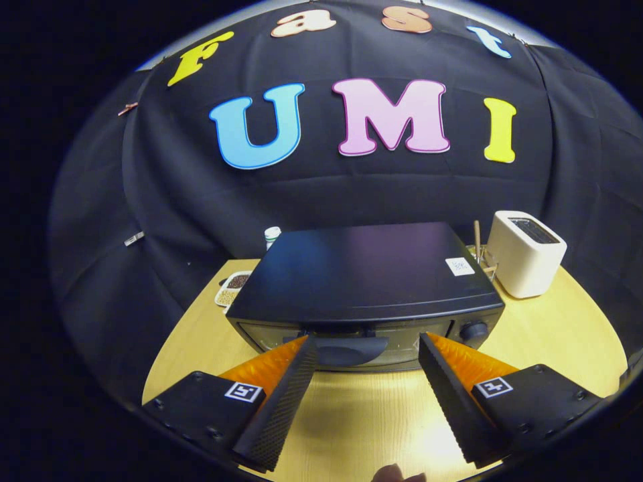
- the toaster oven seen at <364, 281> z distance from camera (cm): 24.2
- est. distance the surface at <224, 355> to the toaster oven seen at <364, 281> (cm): 35.5
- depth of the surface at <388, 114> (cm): 57.9
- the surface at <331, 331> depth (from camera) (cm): 20.2
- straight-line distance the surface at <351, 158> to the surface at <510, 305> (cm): 66.8
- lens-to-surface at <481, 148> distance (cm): 57.5
